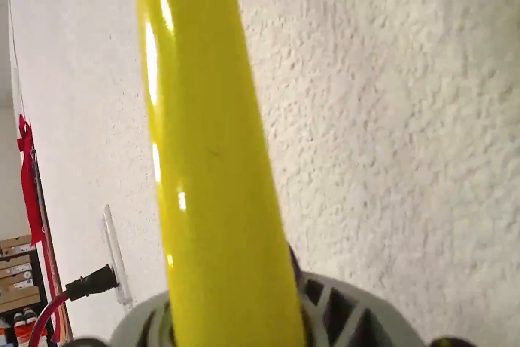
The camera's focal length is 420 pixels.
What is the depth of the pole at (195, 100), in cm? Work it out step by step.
Physical size ≈ 2.2 cm
Endpoints: (147, 110), (255, 88)
Size in the image = √((255 − 147)² + (110 − 88)²) = 110 px
Depth = focal length × physical size / size in the image = 420 × 2.2 / 110 = 8.4 cm
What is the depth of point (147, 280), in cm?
38.6
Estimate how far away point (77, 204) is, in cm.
71.3
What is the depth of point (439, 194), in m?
0.113
